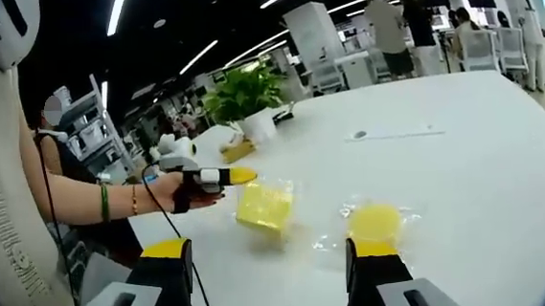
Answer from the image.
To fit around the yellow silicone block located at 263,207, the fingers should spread 93 millimetres.
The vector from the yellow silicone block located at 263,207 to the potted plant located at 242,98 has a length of 487 millimetres.
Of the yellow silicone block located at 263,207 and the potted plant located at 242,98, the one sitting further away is the potted plant.
